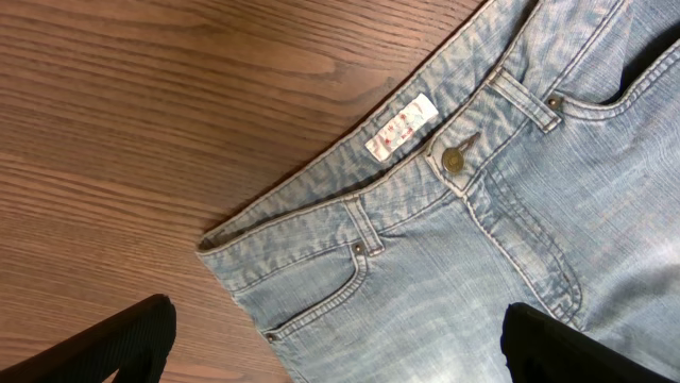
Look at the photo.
find the forward offset of the small white label from the fingertips along the approach axis
Use inches. No need to be exact.
=> 6 inches.
How far is the denim beyond where the jaws currently end, along the gripper axis in inches? No need to be exact.
=> 6 inches.
To aim at the waistband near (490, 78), where should the TCP go, across and up or down in inches? No need to be exact.
=> 4 inches right, 2 inches up.
